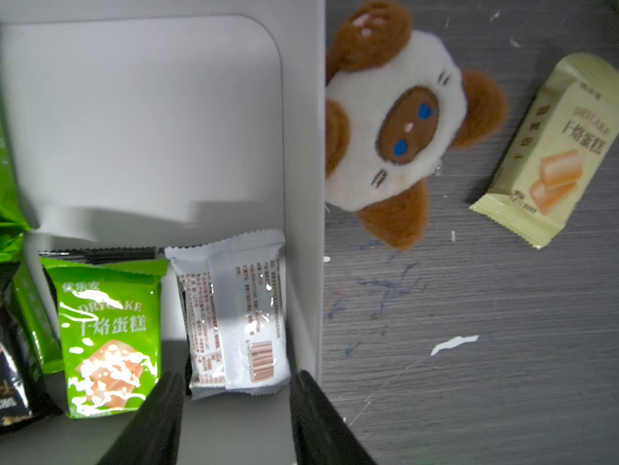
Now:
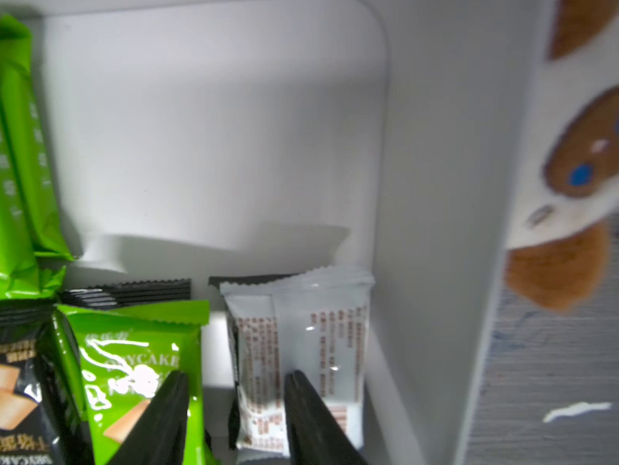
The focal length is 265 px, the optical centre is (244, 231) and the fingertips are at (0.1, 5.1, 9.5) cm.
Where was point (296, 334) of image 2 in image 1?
[226, 284]
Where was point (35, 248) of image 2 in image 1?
out of view
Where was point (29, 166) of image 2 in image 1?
out of view
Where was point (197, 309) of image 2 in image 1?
[157, 265]
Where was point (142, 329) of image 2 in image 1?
[111, 279]
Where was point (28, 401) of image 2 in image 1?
out of view
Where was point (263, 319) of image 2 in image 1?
[200, 273]
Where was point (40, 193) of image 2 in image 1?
out of view
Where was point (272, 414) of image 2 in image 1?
[213, 352]
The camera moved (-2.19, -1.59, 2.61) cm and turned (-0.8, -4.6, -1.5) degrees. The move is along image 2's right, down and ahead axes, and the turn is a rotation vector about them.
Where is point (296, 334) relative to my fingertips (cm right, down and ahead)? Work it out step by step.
Match in image 1: (226, 284)
Lens distortion: small
With the camera's turn undone = (226, 284) rotated by (0.8, 4.6, 1.5) degrees = (246, 280)
Shift in y = 280 - 334 = -54 px
Pixels from centre = 280 - 231 = 49 px
Depth = (focal length * move down - pixels from centre * move ahead) / shift = (265 * (-1.59) - 49 * 2.61) / (-54) = (-421.35 - 127.89) / (-54) = -549.24 / (-54) = 10.2 cm
Right of the camera: about 2.0 cm
Down from the camera: about 3.7 cm
From the fingertips = (right, down, depth) - fingertips = (2.0, 3.7, 10.2) - (0.1, 5.1, 9.5) = (1.9, -1.4, 0.7) cm
If I closed now, would that point be between the fingertips? maybe
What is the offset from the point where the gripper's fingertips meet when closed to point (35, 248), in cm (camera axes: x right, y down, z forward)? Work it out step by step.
Match in image 1: out of view, so can't triangulate
Depth: about 9.8 cm
Right of the camera = (x - centre x) * depth / focal length = (35 - 244) * 9.8 / 265 = -7.7 cm
Down from the camera = (y - centre y) * depth / focal length = (248 - 231) * 9.8 / 265 = 0.6 cm
From the fingertips = (right, down, depth) - fingertips = (-7.7, 0.6, 9.8) - (0.1, 5.1, 9.5) = (-7.8, -4.5, 0.3) cm
If I closed now, would that point be between the fingertips? no
